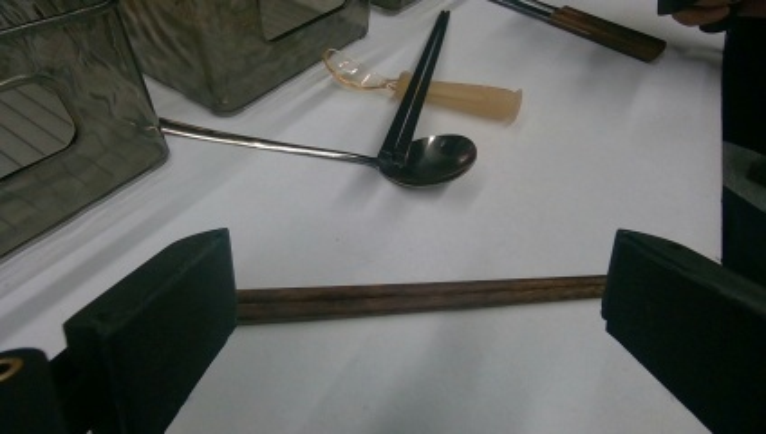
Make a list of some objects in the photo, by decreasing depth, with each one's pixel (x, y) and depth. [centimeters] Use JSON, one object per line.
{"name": "brown handled utensil", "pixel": [635, 44], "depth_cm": 33.0}
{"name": "beige handled utensil", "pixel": [497, 103], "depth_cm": 24.3}
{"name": "translucent gray plastic bin", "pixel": [221, 55], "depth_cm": 19.8}
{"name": "metal spoon", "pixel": [432, 160], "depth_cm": 19.6}
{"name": "black chopsticks", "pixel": [394, 149], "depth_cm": 18.1}
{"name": "brown wooden chopsticks", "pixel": [275, 304], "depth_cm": 15.3}
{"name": "translucent gray plastic bin", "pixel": [71, 60], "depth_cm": 13.8}

